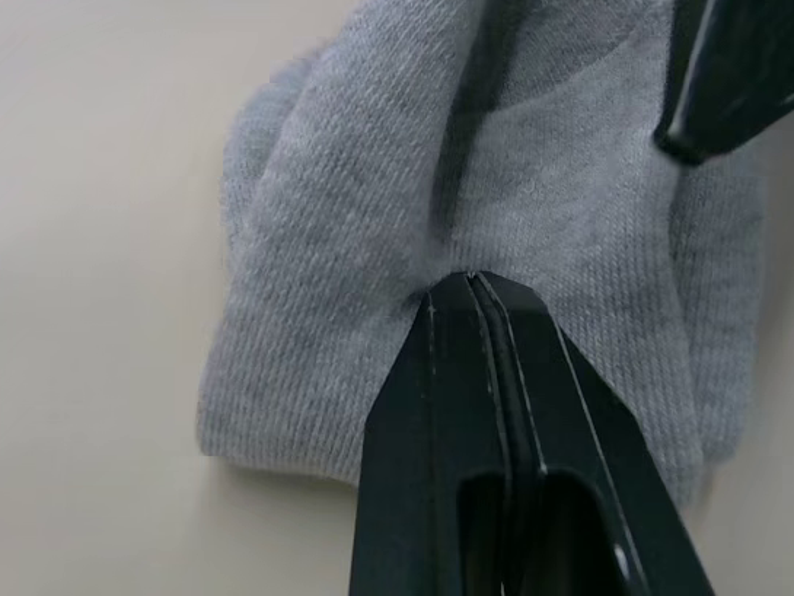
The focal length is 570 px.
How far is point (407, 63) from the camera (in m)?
0.091
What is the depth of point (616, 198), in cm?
9.2
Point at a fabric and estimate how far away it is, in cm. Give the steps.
Location: (469, 130)
Edge pixels: (224, 174), (761, 207)
Span in the image = sqrt((761 - 224)^2 + (207 - 174)^2) = 538 px
Actual span: about 9.5 cm
Distance = focal length * actual span / span in the image = 570 * 9.5 / 538 = 10.1 cm
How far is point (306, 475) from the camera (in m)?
0.088
